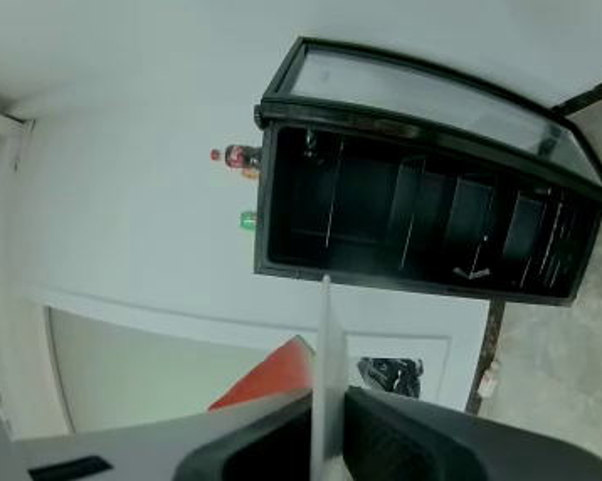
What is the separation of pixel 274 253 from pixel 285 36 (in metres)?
0.659

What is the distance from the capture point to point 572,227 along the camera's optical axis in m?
0.554

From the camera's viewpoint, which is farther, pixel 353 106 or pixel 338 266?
pixel 338 266

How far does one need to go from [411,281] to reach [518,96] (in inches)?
28.92

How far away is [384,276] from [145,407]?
1340mm

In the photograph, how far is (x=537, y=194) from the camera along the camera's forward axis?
61.1 centimetres

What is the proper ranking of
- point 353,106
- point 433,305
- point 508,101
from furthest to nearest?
point 433,305 > point 508,101 > point 353,106

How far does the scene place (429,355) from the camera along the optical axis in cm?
92.9

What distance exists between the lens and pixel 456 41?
0.539 metres

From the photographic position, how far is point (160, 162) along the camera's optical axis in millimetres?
958

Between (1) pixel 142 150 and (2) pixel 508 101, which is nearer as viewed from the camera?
(2) pixel 508 101

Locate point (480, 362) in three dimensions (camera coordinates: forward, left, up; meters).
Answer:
(0.908, -0.819, -0.561)

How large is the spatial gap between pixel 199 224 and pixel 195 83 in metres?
0.547

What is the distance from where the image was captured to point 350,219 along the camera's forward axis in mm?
843

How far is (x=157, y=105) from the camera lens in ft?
3.088

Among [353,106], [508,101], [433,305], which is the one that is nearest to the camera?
[353,106]

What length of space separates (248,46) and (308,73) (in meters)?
0.322

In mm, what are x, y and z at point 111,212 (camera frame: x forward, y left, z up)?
(1001, 819, 132)

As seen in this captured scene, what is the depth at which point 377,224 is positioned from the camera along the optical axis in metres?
0.836

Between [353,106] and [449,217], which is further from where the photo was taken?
[449,217]

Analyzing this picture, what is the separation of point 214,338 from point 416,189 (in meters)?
0.975

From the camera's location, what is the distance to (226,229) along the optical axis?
0.955m

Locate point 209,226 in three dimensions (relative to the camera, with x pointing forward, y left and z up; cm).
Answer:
(96.0, 34.8, 5.7)
